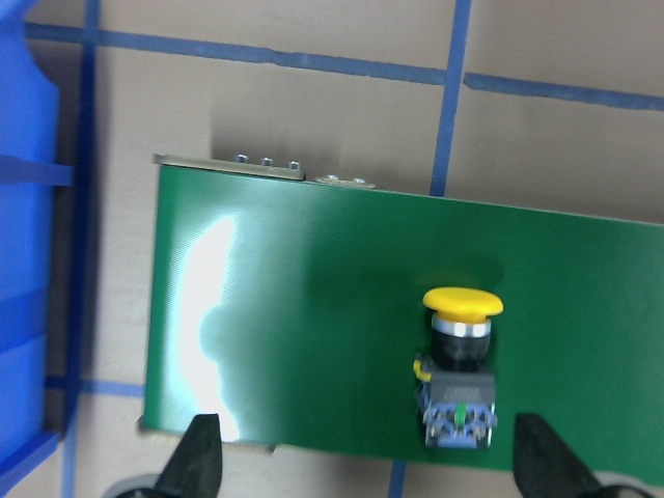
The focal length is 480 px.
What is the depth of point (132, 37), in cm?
31.7
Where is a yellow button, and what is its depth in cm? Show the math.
Pixel: (464, 305)
Edge pixels: (425, 305), (502, 305)
Size in the image = 502 - 425 = 77 px
Physical size ~ 4.1 cm
Depth = focal length * physical size / size in the image = 480 * 4.1 / 77 = 25.6 cm
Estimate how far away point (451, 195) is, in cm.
32.6
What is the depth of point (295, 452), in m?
0.350
